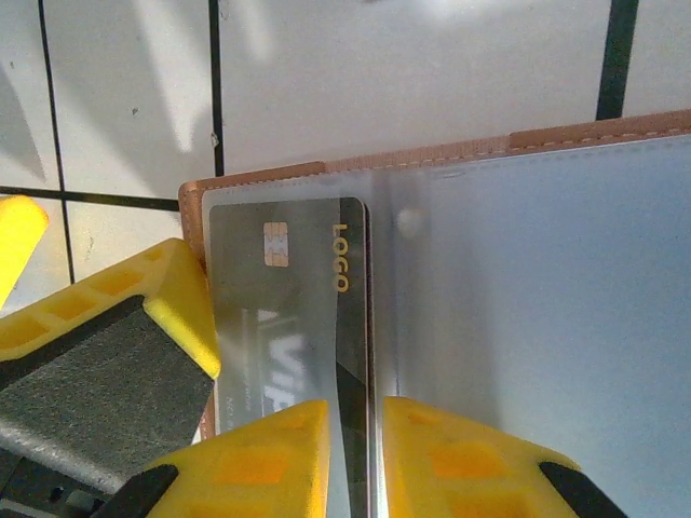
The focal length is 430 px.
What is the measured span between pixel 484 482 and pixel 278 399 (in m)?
0.068

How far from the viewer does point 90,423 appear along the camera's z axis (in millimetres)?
87

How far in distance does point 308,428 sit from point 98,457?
5.0cm

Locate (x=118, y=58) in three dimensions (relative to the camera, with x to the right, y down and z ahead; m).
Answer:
(-0.079, -0.071, 0.146)

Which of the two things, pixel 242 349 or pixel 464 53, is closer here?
pixel 464 53

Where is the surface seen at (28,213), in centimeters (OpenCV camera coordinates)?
(-13.3, -2.1, 17.7)

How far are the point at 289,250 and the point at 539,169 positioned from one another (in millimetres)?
58

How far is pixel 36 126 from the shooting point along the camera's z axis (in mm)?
186

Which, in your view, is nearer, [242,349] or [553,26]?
[553,26]

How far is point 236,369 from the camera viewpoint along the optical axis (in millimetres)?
122

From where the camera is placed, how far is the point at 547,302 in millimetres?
81

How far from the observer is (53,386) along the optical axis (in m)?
0.080

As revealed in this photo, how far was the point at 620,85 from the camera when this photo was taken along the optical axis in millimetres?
72

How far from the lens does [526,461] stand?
0.063 metres

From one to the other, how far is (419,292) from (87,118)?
0.149 meters

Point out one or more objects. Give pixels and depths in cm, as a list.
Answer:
- dark grey credit card [283, 313]: 10.9 cm

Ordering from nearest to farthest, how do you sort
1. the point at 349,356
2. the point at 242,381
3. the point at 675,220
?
the point at 675,220, the point at 349,356, the point at 242,381

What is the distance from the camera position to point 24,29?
178mm
